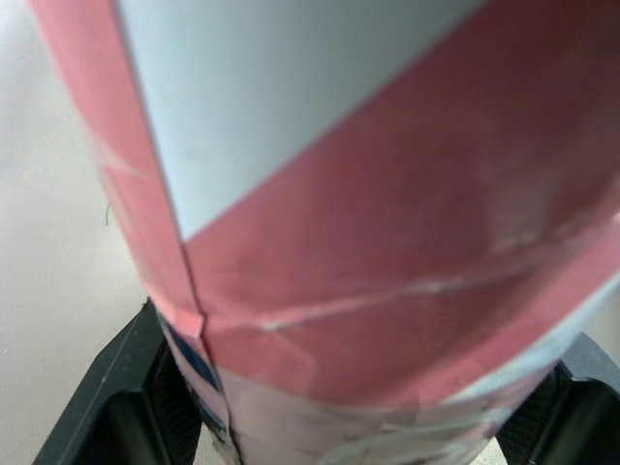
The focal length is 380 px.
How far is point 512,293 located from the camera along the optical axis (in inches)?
1.89

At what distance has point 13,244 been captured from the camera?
11.4 cm

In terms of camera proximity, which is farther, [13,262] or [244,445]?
[13,262]

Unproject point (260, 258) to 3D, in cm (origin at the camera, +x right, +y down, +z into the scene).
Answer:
(-0.6, 0.3, 4.7)

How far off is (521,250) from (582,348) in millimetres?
33

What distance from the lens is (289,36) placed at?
36 millimetres

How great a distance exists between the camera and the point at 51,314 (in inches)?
4.16

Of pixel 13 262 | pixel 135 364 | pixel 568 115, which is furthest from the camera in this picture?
pixel 13 262

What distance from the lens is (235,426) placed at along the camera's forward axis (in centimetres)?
6.2

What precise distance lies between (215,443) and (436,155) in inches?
2.77

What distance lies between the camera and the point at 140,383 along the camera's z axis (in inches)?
2.37

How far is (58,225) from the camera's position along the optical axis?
0.116 meters

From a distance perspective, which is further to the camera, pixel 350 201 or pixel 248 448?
pixel 248 448

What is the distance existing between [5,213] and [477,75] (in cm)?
13.8

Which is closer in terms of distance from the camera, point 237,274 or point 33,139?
point 237,274

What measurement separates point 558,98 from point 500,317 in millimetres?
28

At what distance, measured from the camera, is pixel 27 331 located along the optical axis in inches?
4.06

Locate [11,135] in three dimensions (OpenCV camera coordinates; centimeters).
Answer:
(-10.3, -3.4, 12.9)

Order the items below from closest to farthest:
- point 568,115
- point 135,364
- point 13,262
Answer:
point 568,115 < point 135,364 < point 13,262

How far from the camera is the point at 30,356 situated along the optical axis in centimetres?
10.1

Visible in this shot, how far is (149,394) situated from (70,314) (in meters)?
0.061

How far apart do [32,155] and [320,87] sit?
130 mm

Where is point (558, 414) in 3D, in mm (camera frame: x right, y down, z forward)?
(41, 30, 63)
